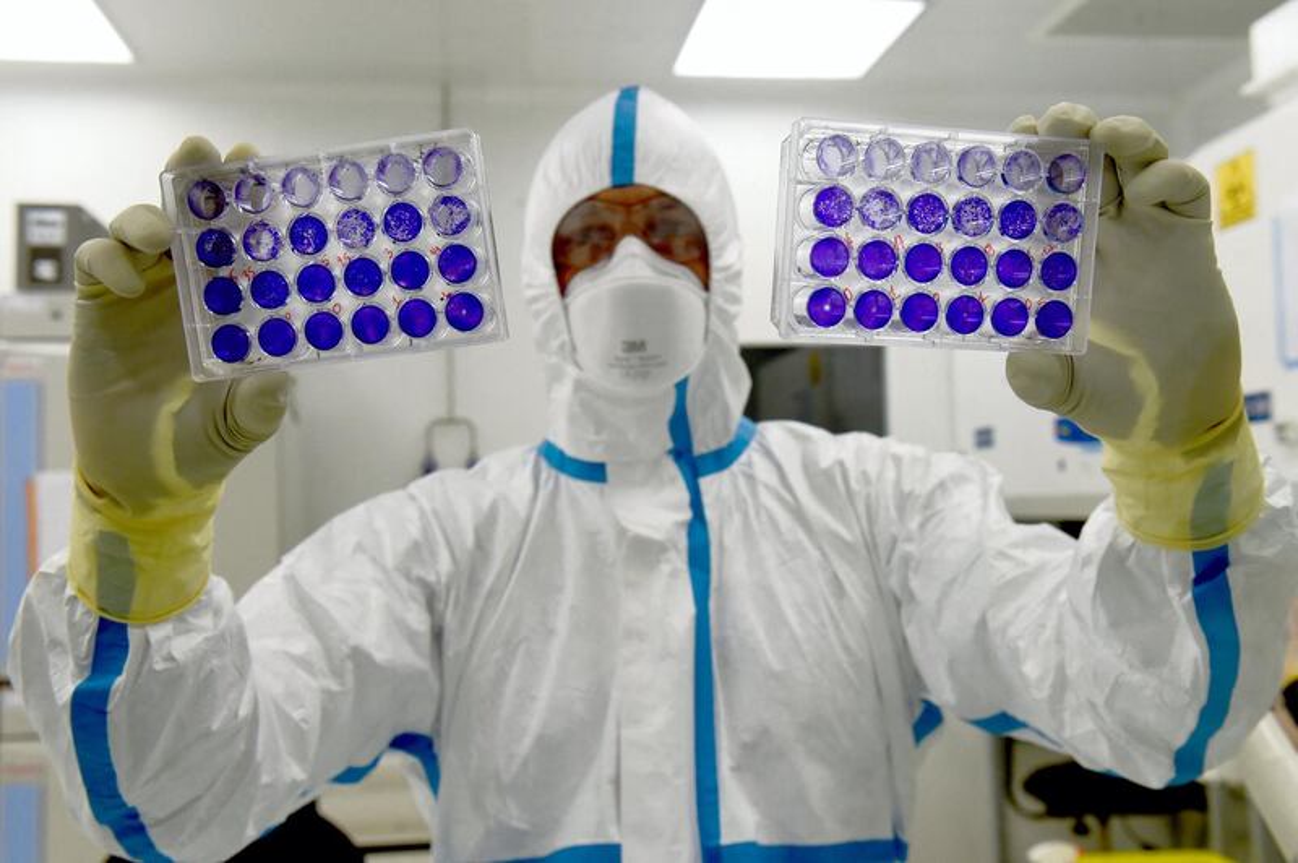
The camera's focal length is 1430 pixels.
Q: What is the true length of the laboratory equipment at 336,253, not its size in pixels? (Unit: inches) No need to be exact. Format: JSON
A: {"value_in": 6}
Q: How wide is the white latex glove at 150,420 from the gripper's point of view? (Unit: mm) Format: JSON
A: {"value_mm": 104}
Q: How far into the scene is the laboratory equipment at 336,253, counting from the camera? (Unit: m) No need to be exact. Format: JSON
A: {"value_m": 0.65}
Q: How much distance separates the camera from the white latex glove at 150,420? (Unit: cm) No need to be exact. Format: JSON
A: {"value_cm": 72}
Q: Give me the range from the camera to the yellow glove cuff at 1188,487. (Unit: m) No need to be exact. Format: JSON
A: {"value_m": 0.73}
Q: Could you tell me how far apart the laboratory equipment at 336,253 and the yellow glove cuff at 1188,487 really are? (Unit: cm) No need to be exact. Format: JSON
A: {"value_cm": 44}
